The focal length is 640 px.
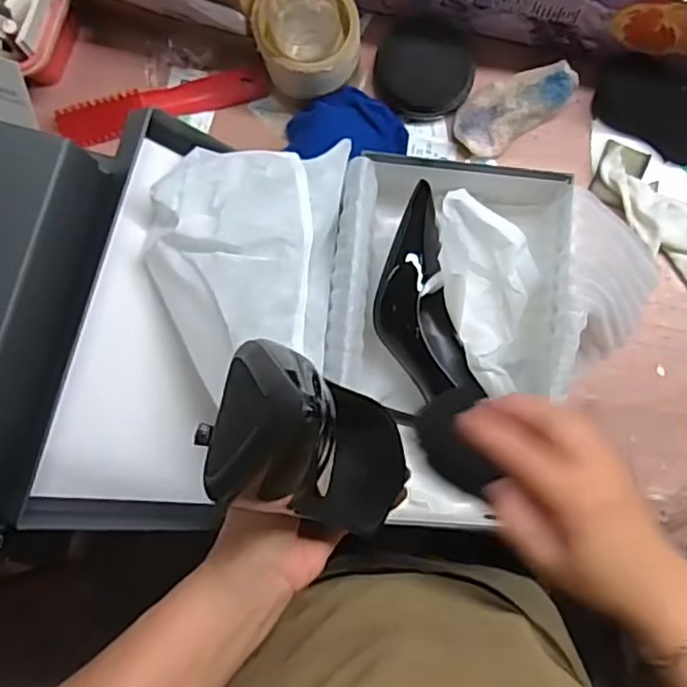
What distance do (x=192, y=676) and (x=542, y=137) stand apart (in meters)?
0.54

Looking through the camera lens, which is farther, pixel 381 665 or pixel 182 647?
pixel 182 647

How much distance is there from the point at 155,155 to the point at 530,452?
1.267ft

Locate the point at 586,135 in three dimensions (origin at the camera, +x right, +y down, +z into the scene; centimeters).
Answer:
(24.3, -20.6, 60.0)

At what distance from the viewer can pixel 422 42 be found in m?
0.60

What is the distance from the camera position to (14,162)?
1.455ft

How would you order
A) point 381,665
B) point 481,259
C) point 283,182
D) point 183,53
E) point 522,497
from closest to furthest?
point 381,665
point 522,497
point 283,182
point 481,259
point 183,53

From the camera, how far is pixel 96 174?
1.601 ft

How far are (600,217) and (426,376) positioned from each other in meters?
0.20

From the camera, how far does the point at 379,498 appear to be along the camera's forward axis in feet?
1.41

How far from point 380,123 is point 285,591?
40.9cm

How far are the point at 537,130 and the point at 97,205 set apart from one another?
0.40 metres

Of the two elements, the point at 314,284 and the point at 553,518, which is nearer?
the point at 553,518

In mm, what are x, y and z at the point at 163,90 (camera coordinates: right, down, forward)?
(-163, -241, 642)

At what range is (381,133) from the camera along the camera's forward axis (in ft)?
1.94

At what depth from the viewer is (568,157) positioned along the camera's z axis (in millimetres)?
603

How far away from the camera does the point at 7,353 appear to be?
44.8cm

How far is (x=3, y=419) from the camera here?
0.47 m

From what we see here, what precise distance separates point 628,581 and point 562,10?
468 mm

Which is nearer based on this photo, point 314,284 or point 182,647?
point 182,647

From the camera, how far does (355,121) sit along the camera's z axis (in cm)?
58.8

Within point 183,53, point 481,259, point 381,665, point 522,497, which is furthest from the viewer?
point 183,53

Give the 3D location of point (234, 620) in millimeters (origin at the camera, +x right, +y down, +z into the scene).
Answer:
(-54, 147, 359)
